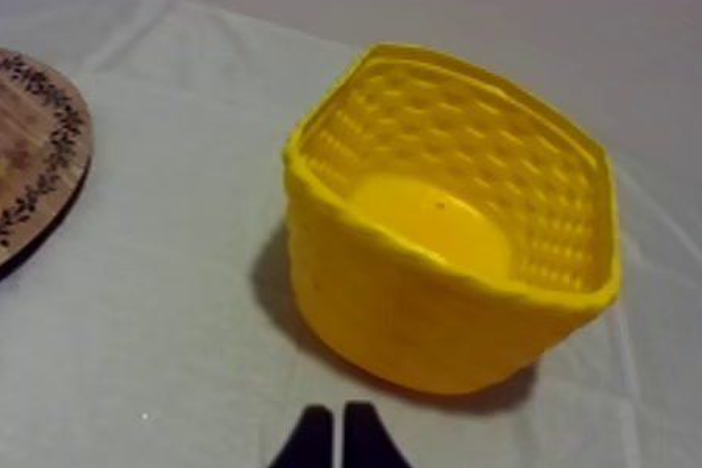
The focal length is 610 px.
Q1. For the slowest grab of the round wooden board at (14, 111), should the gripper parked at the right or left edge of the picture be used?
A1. right

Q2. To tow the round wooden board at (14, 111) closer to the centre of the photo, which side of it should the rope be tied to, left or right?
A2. right

